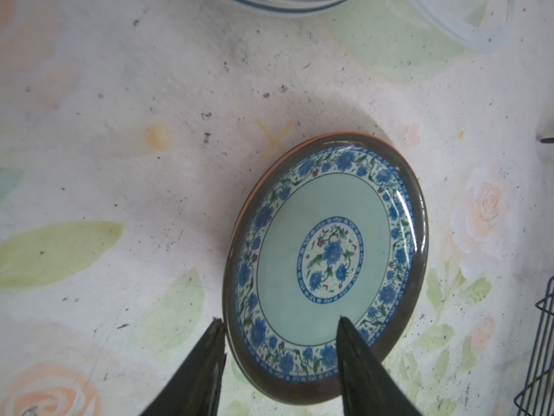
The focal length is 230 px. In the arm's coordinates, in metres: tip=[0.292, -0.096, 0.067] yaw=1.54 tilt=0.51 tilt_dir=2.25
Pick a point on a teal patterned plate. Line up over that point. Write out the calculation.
Teal patterned plate: pixel (324, 259)
Spot straight below the gripper: (251, 288)
Error right in the picture ≈ 0.054 m
Error up in the picture ≈ 0.005 m
Picture right, in the arm's axes = (cos(yaw), sin(yaw)) = (cos(1.54), sin(1.54)) = (0.031, 1.000)
Picture up, in the arm's axes = (-sin(yaw), cos(yaw)) = (-1.000, 0.031)
Move = error right * picture right + error up * picture up = 0.054 * (0.031, 1.000) + 0.005 * (-1.000, 0.031) = (-0.003, 0.054) m
Goal = tip + move = (0.292, -0.096) + (-0.003, 0.054) = (0.289, -0.042) m
Distance to move = sqrt((-0.003)^2 + 0.054^2) = 0.054 m
Lined up already (within 0.02 m)? 0.054 >= 0.02, so no
